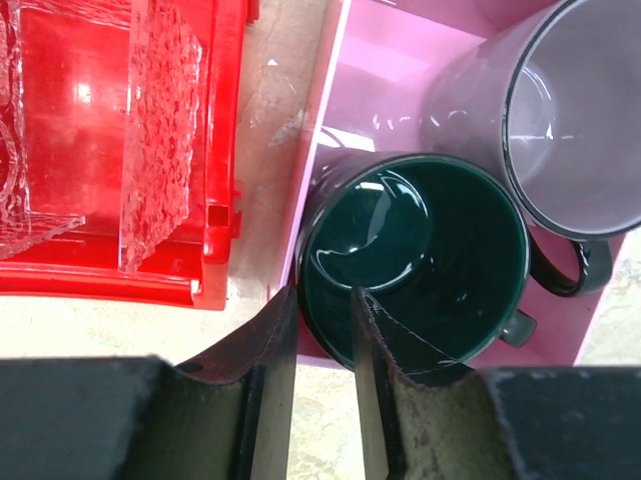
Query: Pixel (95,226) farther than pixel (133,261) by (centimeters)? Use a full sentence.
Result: Compared with pixel (133,261), pixel (95,226) is farther from the lens by 8.4 cm.
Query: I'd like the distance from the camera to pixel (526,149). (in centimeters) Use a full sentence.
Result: The distance from the camera to pixel (526,149) is 21.9 cm.
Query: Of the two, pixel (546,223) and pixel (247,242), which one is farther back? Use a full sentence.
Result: Of the pair pixel (546,223) and pixel (247,242), the one farther out is pixel (247,242).
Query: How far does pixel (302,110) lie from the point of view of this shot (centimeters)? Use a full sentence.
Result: The estimated depth of pixel (302,110) from the camera is 20.9 cm.
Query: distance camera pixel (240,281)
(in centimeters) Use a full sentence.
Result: Pixel (240,281) lies at roughly 22.6 cm from the camera.
